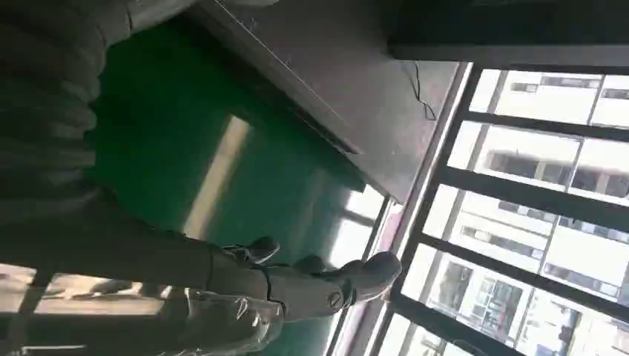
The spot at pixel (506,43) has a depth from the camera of 381 millimeters.
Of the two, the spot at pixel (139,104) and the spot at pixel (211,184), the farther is the spot at pixel (211,184).
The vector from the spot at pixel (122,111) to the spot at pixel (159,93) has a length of 38 millimeters.
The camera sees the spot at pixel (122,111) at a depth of 282 millimeters.
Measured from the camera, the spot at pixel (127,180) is 299 millimeters away.
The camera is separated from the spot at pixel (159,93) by 304 millimeters.
